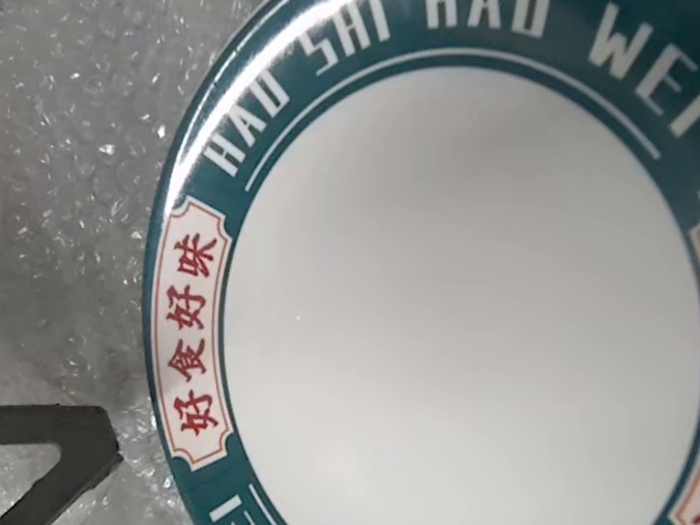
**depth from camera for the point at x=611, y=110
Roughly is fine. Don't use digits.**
Sixteen centimetres.

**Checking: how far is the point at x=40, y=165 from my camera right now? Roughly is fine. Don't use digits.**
Twenty-eight centimetres.

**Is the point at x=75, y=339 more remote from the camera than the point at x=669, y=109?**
Yes.

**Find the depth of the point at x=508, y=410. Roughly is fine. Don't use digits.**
Seventeen centimetres.

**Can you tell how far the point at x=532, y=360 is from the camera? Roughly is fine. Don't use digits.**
Seventeen centimetres.

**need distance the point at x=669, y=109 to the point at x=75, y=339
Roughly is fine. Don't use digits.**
Twenty-two centimetres.

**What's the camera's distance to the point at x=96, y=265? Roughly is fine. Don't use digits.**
Twenty-six centimetres.

